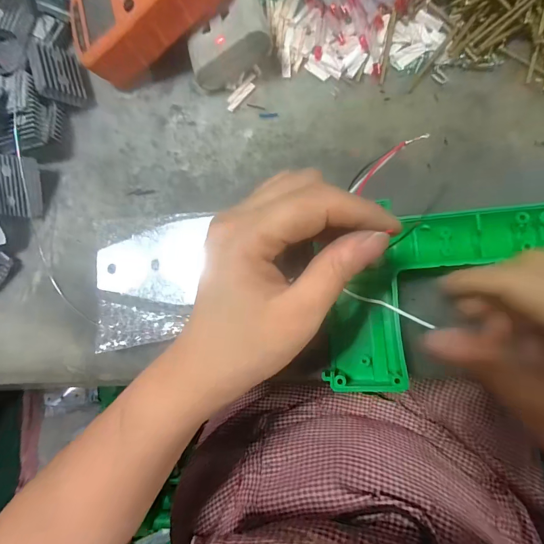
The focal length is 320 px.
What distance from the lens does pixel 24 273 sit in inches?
10.13

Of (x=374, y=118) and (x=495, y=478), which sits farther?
(x=495, y=478)

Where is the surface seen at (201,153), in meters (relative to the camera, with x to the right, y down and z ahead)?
(-0.056, -0.094, 0.256)

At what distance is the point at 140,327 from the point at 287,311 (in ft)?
0.46

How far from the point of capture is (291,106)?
0.832 ft

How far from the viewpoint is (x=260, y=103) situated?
25.5 centimetres

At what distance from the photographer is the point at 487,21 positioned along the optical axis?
236 mm

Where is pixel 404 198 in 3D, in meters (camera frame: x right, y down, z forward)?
(0.097, -0.054, 0.236)

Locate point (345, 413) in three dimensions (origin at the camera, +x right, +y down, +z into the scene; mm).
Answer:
(81, 157, 357)

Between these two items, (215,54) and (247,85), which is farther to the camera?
(247,85)

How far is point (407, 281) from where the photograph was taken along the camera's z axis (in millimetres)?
227

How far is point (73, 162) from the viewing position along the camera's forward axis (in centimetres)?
26.7

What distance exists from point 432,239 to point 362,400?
0.23 m

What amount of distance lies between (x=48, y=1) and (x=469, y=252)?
14.43 inches

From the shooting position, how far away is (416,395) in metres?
0.36

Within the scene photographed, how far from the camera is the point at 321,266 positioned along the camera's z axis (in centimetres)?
14.2

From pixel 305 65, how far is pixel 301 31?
2.9cm

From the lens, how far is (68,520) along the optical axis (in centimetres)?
18.5

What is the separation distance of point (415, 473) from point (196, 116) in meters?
0.36

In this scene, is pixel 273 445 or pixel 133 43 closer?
pixel 133 43

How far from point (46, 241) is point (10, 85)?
117mm
